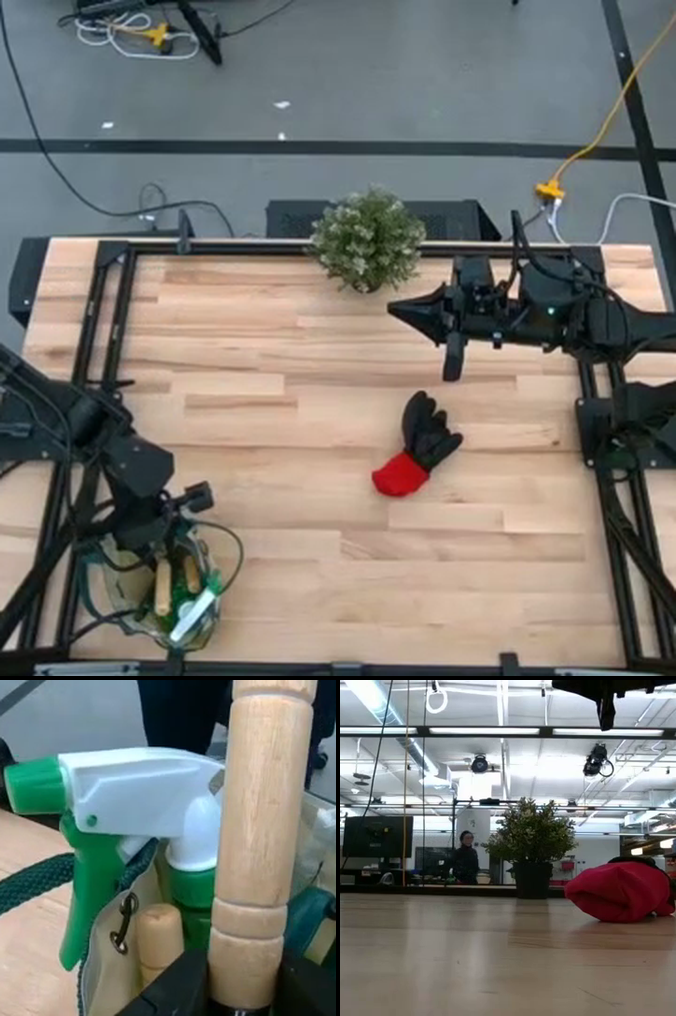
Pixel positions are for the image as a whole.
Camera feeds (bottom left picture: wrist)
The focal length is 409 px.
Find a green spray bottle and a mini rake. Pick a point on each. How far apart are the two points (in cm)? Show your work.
Green spray bottle: at (137, 830), depth ≈ 13.2 cm
Mini rake: at (259, 830), depth ≈ 9.1 cm
Gap in the image plane ≈ 3.4 cm
Depth gap = 13.2 − 9.1 = 4.1 cm
Total distance = √(gap in the image plane² + depth gap²) = √(3.4² + 4.1²) = 5.3 cm
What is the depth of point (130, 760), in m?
0.125
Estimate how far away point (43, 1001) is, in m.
0.254
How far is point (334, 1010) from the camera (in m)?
0.069
